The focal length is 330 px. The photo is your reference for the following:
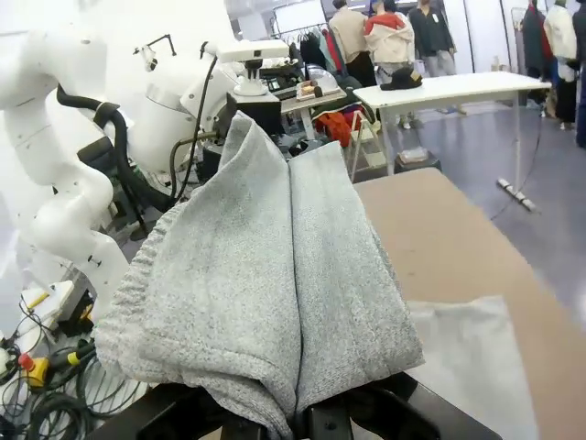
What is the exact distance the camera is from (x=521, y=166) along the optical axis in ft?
7.646

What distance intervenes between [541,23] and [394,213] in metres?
3.796

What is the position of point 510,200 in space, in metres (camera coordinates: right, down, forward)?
(1.530, -0.223, 2.000)

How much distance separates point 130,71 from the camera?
2.324 m

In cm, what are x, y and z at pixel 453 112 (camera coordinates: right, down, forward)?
(212.9, -158.9, 388.7)

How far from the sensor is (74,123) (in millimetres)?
2620

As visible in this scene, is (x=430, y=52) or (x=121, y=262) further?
(x=430, y=52)

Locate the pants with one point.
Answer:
(265,275)

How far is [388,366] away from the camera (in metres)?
0.094

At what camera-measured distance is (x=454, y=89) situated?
1561 millimetres

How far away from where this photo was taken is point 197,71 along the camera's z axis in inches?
14.23

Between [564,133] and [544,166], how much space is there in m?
1.041

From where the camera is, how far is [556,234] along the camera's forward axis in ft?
5.150

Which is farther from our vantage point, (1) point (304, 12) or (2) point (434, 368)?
(1) point (304, 12)

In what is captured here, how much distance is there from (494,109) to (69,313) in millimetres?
4908

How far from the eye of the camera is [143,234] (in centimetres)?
301.6

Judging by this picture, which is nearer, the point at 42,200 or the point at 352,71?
the point at 42,200

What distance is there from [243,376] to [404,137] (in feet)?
12.571
